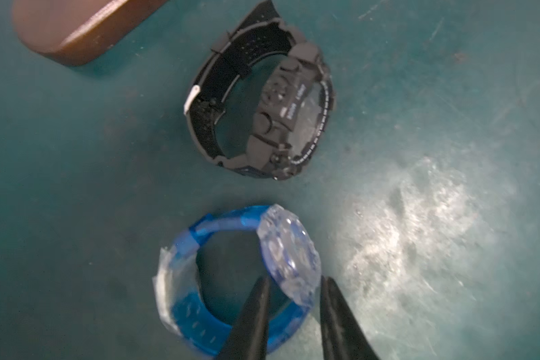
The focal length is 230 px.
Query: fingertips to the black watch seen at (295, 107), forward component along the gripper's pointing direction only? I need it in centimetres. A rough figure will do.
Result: 2
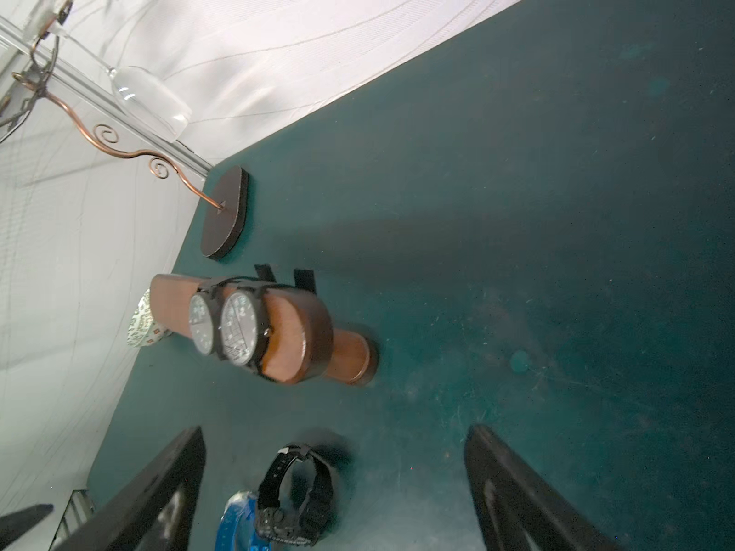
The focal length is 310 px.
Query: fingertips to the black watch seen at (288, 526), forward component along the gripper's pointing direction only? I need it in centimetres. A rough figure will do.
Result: 7
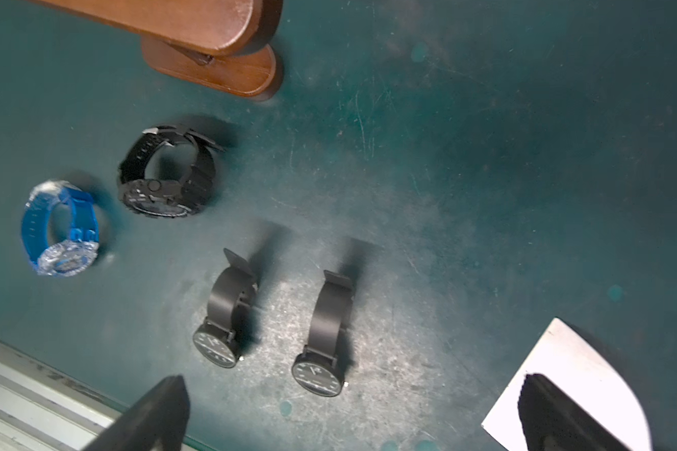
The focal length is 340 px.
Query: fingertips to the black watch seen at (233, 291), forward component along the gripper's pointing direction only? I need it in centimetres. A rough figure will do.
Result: 14
